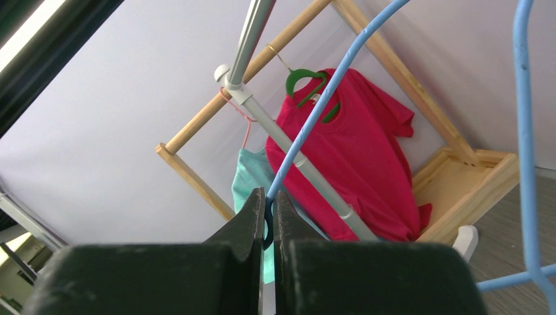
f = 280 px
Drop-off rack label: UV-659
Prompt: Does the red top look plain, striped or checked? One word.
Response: Plain

Prompt: Can you tell how far the surface at <107, 191> is from the camera?
Response: 80.3cm.

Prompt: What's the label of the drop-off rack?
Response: It's UV-659.

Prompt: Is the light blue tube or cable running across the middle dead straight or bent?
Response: It's bent into a long, gentle curve.

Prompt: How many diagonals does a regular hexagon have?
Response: A regular hexagon has nine diagonals.

Prompt: depth from camera for the surface at <378, 137>
Response: 67.0cm.

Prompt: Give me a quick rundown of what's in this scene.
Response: A red shirt and a pale teal garment hang from a wooden clothes rack against a light wall. A metal pole and light blue tubing or cable cross the view, with dark gripper jaws at the bottom. The whole view is tilted.

Prompt: Please tell me the depth of the surface at <74, 236> as seen from the camera.
Response: 82.5cm.

